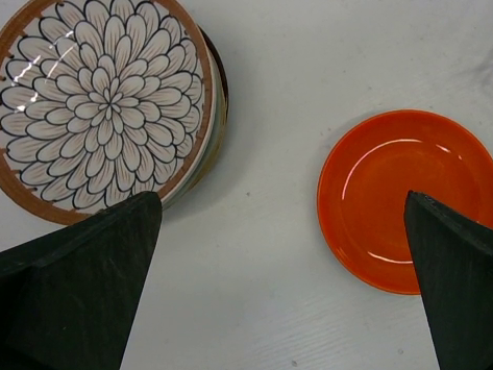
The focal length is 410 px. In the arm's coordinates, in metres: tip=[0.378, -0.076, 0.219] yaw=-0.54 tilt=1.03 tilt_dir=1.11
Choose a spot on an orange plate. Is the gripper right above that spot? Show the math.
Orange plate: pixel (399, 152)
Where the gripper would land: (320, 207)
Gap right in the picture: about 0.068 m
Gap up in the picture: about 0.046 m
Picture right, in the arm's axes = (cos(yaw), sin(yaw)) = (cos(-0.54), sin(-0.54)) = (0.858, -0.514)
Picture up, in the arm's axes = (-sin(yaw), cos(yaw)) = (0.514, 0.858)
Move = gap right * picture right + gap up * picture up = 0.068 * (0.858, -0.514) + 0.046 * (0.514, 0.858) = (0.082, 0.005) m
Goal = tip + move = (0.378, -0.076) + (0.082, 0.005) = (0.460, -0.071) m
Distance to move = sqrt(0.082^2 + 0.005^2) = 0.082 m
Lined up (within 0.02 m)? 0.082 >= 0.02, so no
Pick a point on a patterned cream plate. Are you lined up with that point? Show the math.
Patterned cream plate: pixel (96, 92)
Where the gripper would land: (320, 207)
Gap right in the picture: about -0.189 m
Gap up in the picture: about 0.099 m
Picture right, in the arm's axes = (cos(yaw), sin(yaw)) = (cos(-0.54), sin(-0.54)) = (0.858, -0.514)
Picture up, in the arm's axes = (-sin(yaw), cos(yaw)) = (0.514, 0.858)
Move = gap right * picture right + gap up * picture up = -0.189 * (0.858, -0.514) + 0.099 * (0.514, 0.858) = (-0.111, 0.182) m
Goal = tip + move = (0.378, -0.076) + (-0.111, 0.182) = (0.267, 0.106) m
Distance to move = sqrt((-0.111)^2 + 0.182^2) = 0.213 m
Lined up (within 0.02 m)? 0.213 >= 0.02, so no
